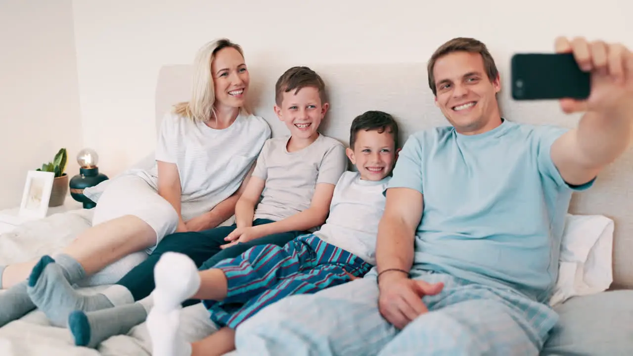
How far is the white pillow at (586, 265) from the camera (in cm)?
135.9
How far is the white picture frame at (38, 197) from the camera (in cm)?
235.9
